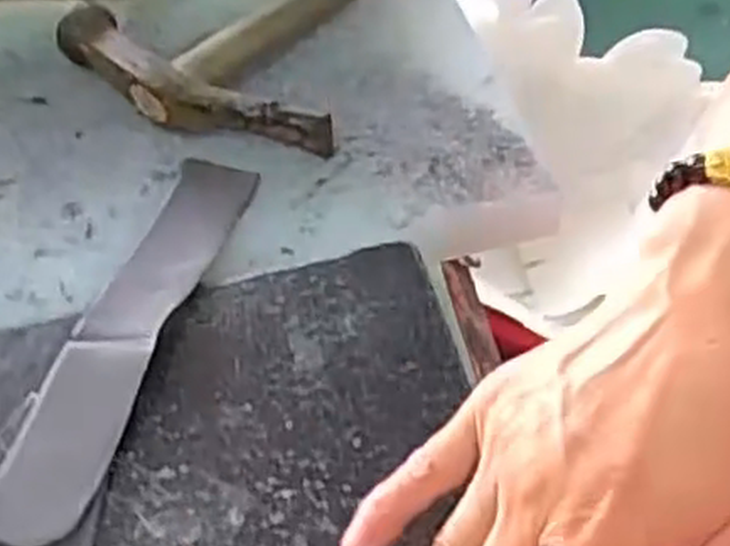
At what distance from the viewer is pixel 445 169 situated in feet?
1.424

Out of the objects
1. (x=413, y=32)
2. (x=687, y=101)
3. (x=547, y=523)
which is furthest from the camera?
(x=687, y=101)

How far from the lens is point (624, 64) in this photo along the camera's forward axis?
2.695 ft

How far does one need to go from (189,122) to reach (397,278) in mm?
122

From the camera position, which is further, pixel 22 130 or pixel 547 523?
pixel 22 130

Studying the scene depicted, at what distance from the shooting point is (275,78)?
18.53 inches

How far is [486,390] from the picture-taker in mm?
299

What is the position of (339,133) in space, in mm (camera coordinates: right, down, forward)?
(-11, -61, 448)

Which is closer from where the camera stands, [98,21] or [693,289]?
[693,289]

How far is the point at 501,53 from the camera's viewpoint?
848 millimetres

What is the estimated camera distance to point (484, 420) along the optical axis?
0.965 ft

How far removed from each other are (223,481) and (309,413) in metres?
0.038

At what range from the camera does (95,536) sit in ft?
1.075

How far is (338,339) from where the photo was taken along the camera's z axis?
375mm

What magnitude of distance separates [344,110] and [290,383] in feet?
0.483

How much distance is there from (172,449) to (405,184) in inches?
5.98

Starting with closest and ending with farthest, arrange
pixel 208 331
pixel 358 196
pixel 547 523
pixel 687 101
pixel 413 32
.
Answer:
pixel 547 523
pixel 208 331
pixel 358 196
pixel 413 32
pixel 687 101

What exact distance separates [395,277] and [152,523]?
0.131 meters

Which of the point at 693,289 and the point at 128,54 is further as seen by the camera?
the point at 128,54

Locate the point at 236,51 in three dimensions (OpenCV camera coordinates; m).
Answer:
(-0.058, -0.100, 0.461)

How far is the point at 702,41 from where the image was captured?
1799 mm

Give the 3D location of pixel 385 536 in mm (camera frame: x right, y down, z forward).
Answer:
(6, 78, 298)
